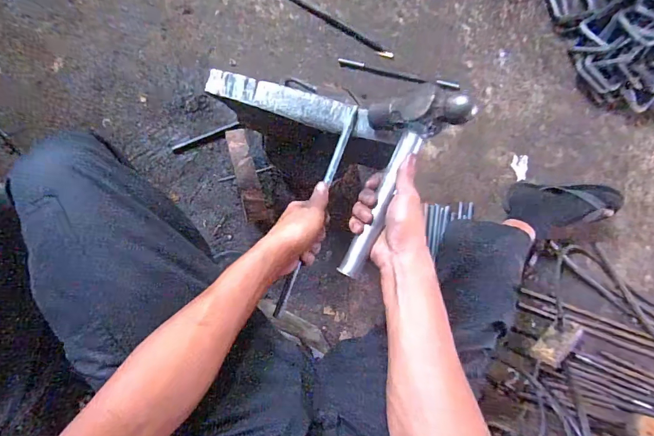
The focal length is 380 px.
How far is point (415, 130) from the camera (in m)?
0.426
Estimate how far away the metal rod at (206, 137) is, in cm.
85.1
